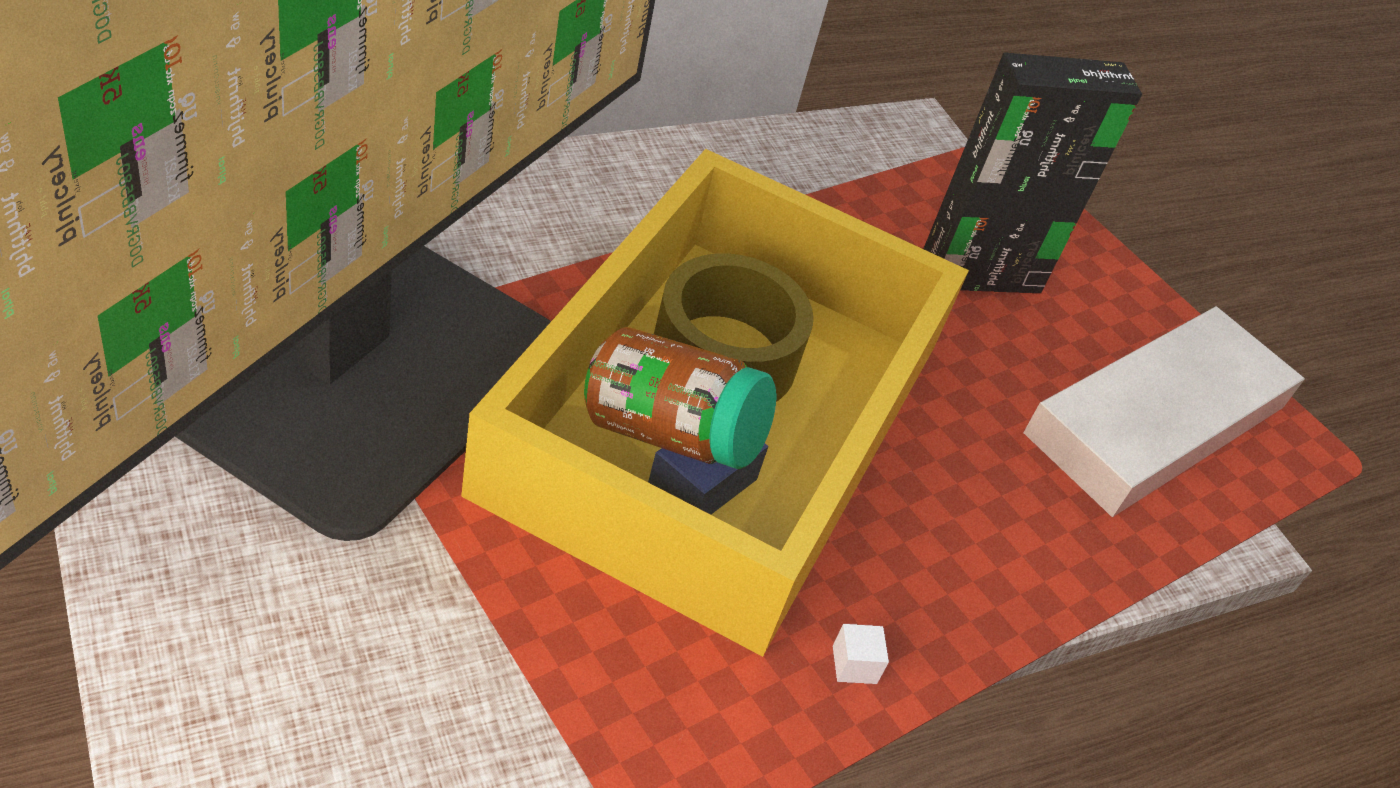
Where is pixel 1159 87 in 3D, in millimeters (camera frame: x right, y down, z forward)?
(841, -561, 2533)

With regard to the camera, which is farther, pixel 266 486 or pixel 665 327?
pixel 665 327

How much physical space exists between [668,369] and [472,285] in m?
0.19

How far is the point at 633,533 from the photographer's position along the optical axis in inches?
30.04

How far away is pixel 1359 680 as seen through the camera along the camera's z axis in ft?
5.53

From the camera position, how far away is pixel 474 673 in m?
0.74

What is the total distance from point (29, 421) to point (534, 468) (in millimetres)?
261

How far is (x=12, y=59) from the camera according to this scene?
1.617 ft

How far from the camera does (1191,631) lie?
1.69 meters

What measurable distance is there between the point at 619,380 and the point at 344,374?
17.8 cm

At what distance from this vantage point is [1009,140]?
924mm

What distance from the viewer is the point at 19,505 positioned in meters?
0.62

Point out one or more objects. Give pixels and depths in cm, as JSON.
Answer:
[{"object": "jar", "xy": [680, 398], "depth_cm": 78.4}, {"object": "box", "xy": [1161, 409], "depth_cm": 93.3}]

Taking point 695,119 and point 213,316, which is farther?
point 695,119

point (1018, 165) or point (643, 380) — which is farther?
point (1018, 165)

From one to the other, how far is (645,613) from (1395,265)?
1946 millimetres

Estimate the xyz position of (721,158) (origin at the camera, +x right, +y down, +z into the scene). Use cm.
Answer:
(1.5, -16.3, 95.8)

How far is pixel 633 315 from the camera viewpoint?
933 millimetres
